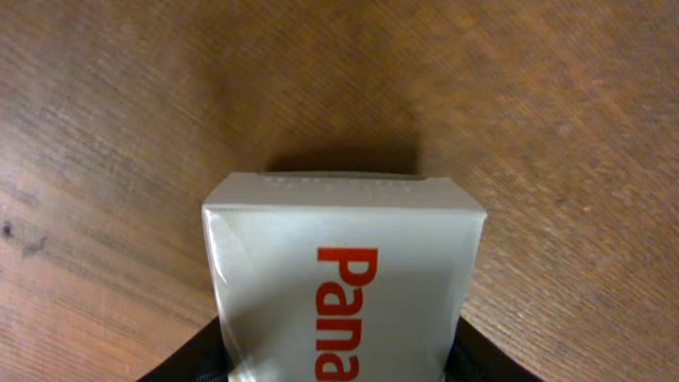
### Now find how far the point at (607, 278) is from the point at (512, 254).
Options: 0.036m | 0.379m | 0.079m | 0.173m
0.036m

### Guess how far the point at (150, 206) is from the lens.
Options: 0.045m | 0.011m | 0.022m | 0.089m
0.089m

### What is the distance between the camera and the point at (512, 254)?
Options: 0.105m | 0.063m | 0.175m
0.105m

